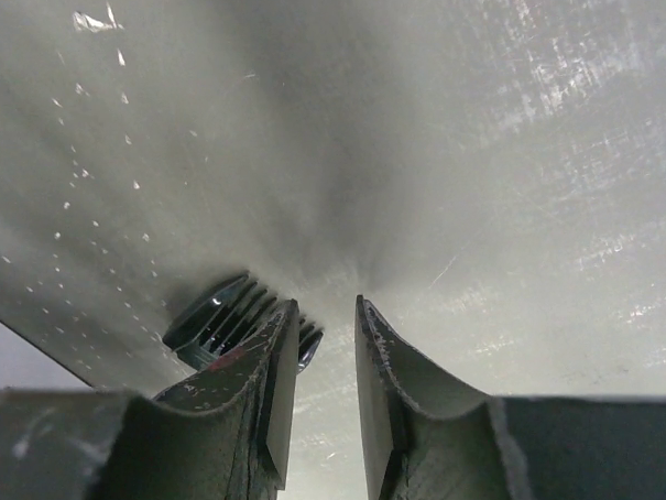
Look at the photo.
Query: Guess how far the surface at column 430, row 205 is from the lens.
[A] 14cm
[B] 28cm
Result: [A]
Query: Is the surface at column 524, row 85 farther from the camera than the surface at column 424, row 228?
[A] No
[B] Yes
Result: [A]
Query: When you look at this picture and think about how far things are from the camera, which would you say is nearer, the surface at column 356, row 256 or the surface at column 528, row 73?
[A] the surface at column 528, row 73
[B] the surface at column 356, row 256
Result: [A]
Query: depth from camera for the surface at column 224, row 246
[A] 48cm
[B] 85cm
[C] 16cm
[D] 27cm
Result: [C]
Query: Depth to the surface at column 502, row 0, please.
[A] 10cm
[B] 3cm
[C] 20cm
[D] 5cm
Result: [A]
